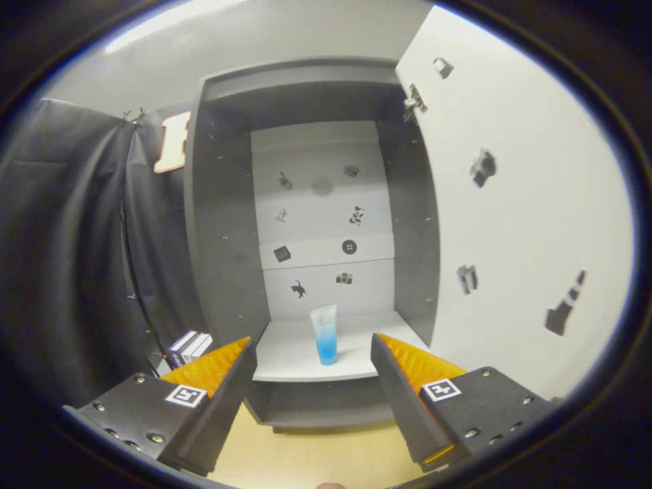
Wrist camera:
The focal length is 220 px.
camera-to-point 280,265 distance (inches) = 22
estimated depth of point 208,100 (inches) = 11
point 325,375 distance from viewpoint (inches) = 12
